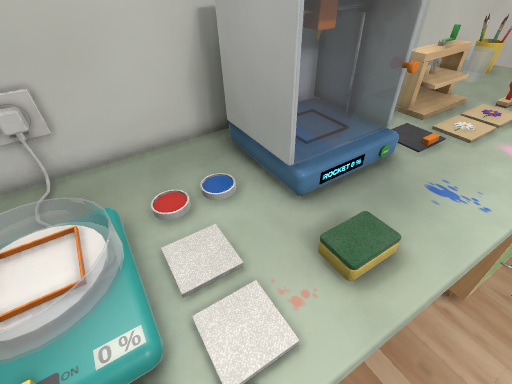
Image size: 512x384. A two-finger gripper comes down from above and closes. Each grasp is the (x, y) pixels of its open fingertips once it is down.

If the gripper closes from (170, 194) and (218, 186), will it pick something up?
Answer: No

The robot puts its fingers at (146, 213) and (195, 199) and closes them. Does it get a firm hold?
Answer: Yes

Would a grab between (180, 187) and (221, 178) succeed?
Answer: No

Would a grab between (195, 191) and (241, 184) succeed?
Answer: Yes

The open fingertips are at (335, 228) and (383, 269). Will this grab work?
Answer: Yes

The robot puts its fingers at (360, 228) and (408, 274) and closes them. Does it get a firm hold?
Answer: No

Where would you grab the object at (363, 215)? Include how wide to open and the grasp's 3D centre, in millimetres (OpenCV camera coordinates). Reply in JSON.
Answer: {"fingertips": [[313, 241], [369, 282]], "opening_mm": 89, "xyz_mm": [112, 92, 370]}

